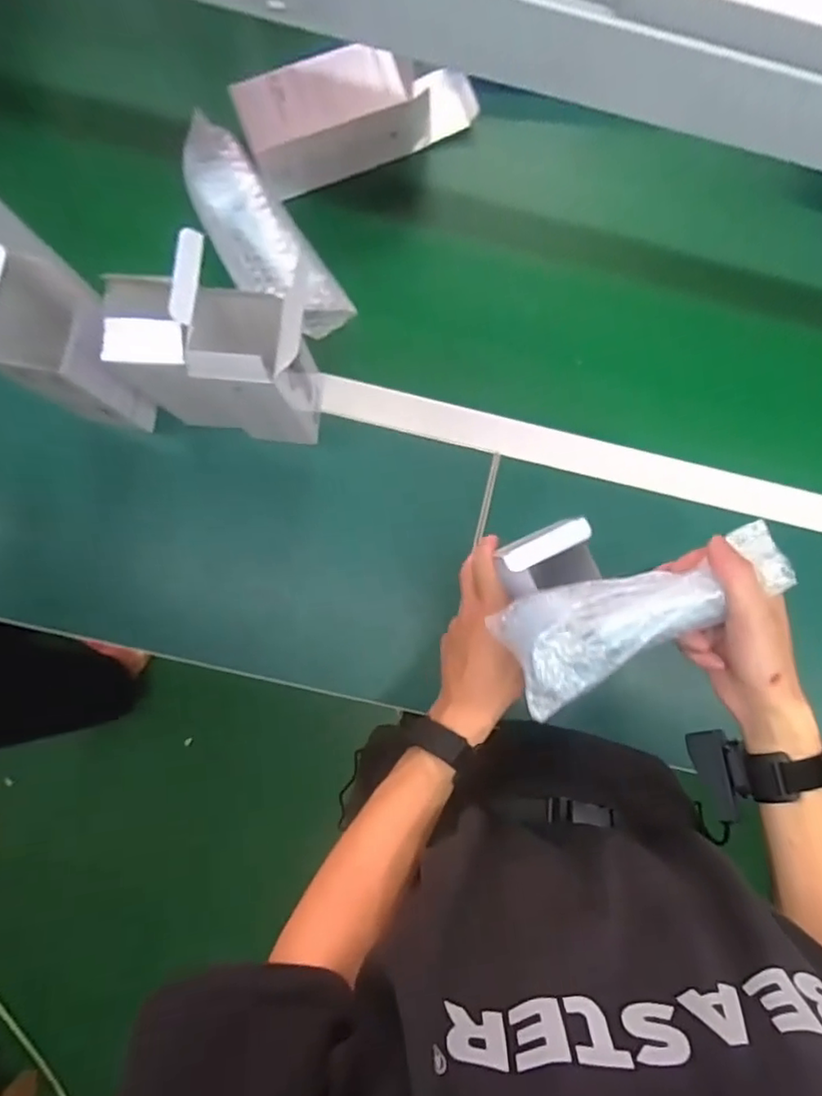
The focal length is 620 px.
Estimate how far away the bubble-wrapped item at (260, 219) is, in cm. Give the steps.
Edges: (191, 118), (339, 329)
Actual span ~ 26.8 cm
Span in pixels = sqrt((339 - 191)**2 + (329 - 118)**2) = 258 px
Distance = focal length * actual span / span in pixels = 620 * 26.8 / 258 = 64.4 cm
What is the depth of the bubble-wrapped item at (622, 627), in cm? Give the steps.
Edges: (520, 666), (770, 531)
Actual span ~ 19.4 cm
Span in pixels = sqrt((770 - 520)**2 + (666 - 531)**2) = 284 px
Distance = focal length * actual span / span in pixels = 620 * 19.4 / 284 = 42.4 cm
